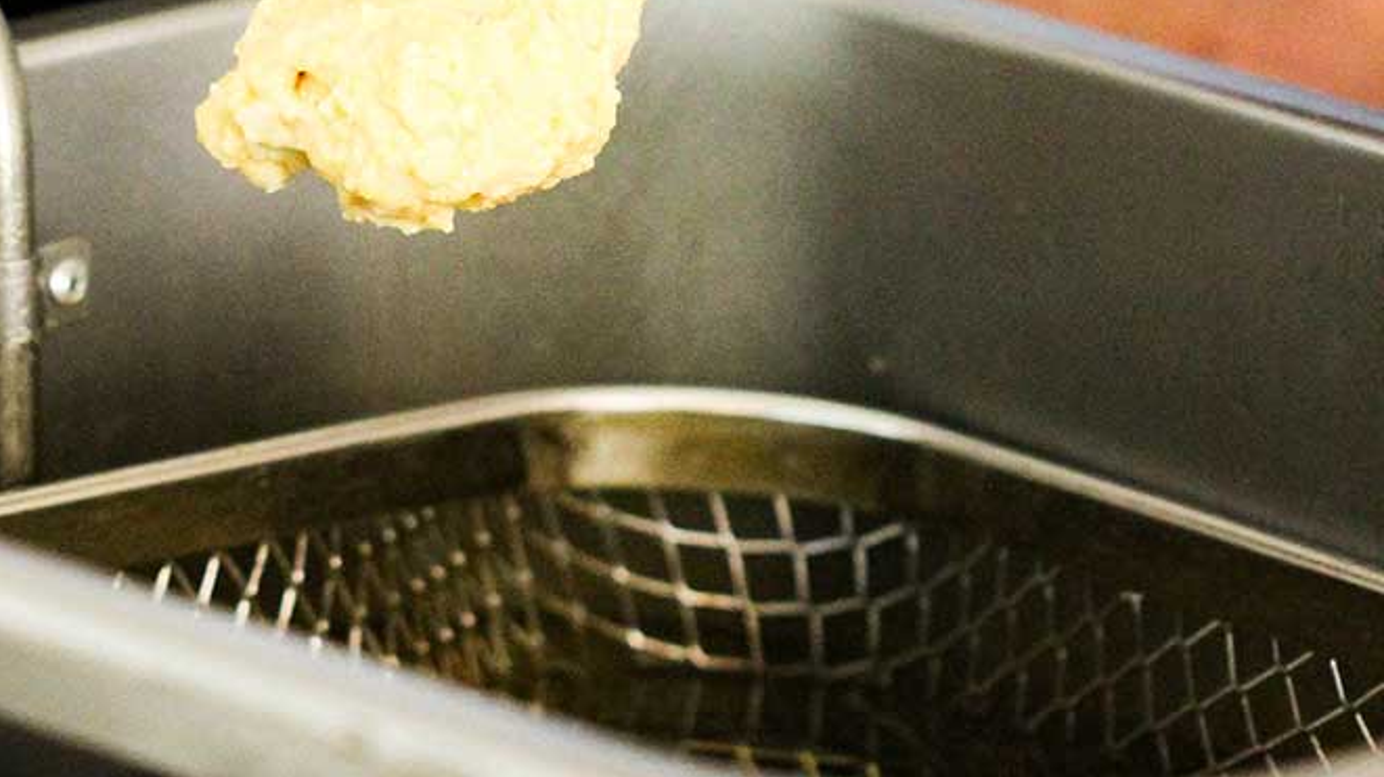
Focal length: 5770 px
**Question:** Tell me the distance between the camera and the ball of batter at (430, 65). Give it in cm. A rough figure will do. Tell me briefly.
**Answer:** The depth is 57 cm.

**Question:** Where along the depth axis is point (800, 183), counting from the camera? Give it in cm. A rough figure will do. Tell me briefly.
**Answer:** 66 cm, roughly.

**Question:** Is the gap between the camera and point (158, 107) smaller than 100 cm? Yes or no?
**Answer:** Yes

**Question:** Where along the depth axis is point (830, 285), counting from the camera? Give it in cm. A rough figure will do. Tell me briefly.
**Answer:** Estimated at 67 cm.

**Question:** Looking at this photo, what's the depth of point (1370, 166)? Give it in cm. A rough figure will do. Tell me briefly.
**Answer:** Approximately 61 cm.

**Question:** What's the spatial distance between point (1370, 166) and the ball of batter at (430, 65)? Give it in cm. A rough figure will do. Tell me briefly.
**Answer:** They're about 11 cm apart.

